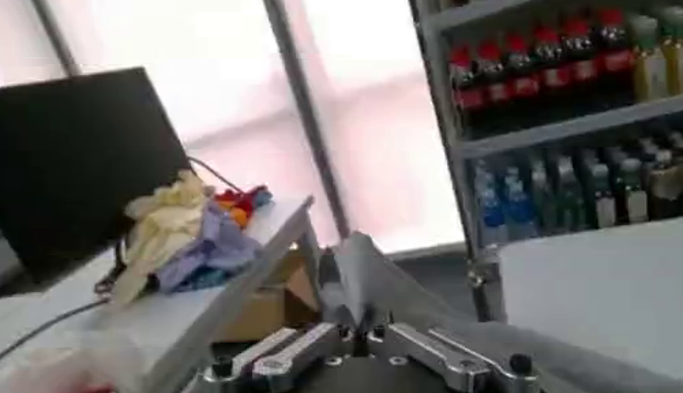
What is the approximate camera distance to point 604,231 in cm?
52.2

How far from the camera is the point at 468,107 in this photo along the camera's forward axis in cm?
125.8

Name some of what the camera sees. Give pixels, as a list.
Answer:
- T-shirt (353, 277)

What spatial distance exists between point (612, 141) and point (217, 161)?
1721 mm

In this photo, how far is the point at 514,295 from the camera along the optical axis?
1.517 feet

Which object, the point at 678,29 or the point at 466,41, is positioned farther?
the point at 466,41

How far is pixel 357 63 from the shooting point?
194.5 centimetres

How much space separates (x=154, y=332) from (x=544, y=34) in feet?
3.787

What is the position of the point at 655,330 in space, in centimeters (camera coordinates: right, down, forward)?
(25.3, 10.8, 36.4)

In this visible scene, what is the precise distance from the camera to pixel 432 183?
2.048 m

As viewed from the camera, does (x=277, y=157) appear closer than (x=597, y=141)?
No

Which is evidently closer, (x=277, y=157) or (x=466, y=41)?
(x=466, y=41)

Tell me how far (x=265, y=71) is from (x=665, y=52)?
1.504 m

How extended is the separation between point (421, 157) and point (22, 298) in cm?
154.6

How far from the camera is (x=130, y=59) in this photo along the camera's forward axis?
2209 millimetres

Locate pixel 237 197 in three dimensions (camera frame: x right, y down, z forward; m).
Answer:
(-0.262, 0.002, 1.130)

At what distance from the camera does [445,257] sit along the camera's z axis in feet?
6.995

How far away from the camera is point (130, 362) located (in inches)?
19.99
